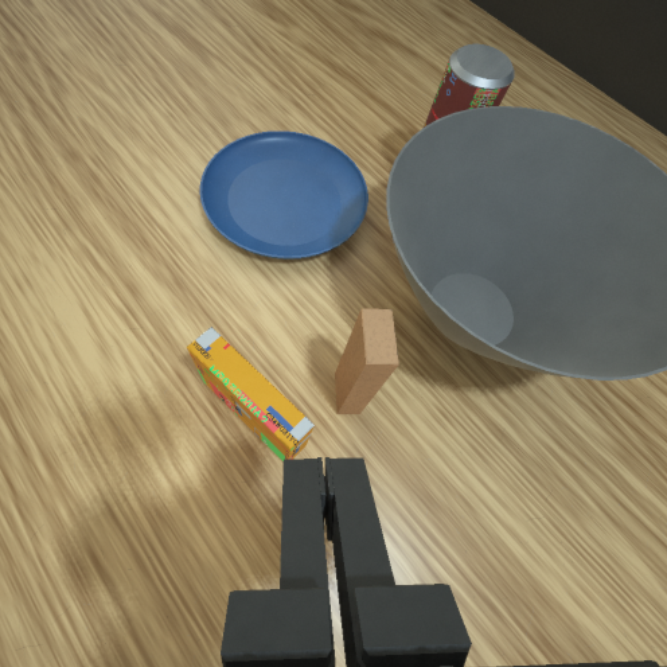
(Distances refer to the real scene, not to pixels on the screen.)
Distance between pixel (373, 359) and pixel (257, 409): 8.0 cm
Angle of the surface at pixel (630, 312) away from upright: 31 deg
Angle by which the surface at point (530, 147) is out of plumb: 29 deg
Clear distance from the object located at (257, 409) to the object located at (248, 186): 11.0 cm
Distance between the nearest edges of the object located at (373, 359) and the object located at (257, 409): 3.7 cm
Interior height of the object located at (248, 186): 1.4 cm
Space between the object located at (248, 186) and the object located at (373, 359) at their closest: 11.4 cm
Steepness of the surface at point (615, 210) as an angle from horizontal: 60 deg
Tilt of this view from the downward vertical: 28 deg
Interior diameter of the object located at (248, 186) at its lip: 16.6 cm
